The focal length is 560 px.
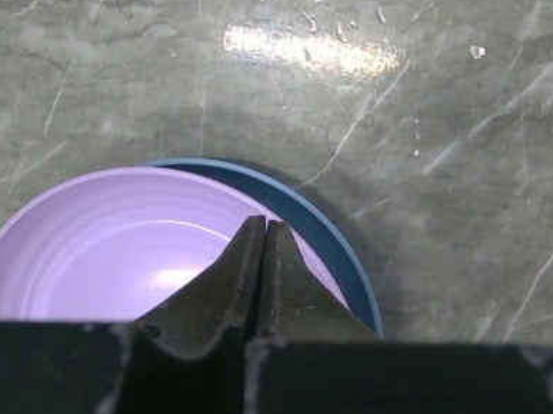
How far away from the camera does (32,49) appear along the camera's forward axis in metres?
0.32

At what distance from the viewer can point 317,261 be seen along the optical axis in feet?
0.81

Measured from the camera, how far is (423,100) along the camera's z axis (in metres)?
0.28

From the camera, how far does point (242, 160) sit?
0.31 metres

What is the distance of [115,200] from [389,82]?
15.0 centimetres

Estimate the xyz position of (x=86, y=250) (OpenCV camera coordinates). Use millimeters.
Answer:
(-95, 21, 284)

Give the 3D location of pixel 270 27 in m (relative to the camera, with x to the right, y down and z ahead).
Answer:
(-0.003, -0.095, 0.291)

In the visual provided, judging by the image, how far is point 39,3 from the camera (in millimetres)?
314

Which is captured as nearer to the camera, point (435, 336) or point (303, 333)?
point (303, 333)

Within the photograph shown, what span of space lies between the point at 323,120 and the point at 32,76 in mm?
173

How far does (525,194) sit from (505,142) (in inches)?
1.15

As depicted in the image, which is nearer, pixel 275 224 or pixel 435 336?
pixel 275 224

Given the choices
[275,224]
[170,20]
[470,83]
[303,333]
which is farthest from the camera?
[170,20]

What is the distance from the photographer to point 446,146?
0.937ft

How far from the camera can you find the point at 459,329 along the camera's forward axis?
0.30 m

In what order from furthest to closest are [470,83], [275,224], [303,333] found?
[470,83] → [275,224] → [303,333]

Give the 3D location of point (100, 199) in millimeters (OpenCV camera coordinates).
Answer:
(-84, -4, 271)

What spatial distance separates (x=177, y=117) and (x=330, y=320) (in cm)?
24.6

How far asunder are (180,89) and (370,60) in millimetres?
105

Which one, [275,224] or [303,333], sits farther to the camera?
[275,224]

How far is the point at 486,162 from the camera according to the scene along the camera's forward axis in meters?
0.28

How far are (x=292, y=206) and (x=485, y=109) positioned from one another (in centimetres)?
11.0

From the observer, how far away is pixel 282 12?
11.34 inches
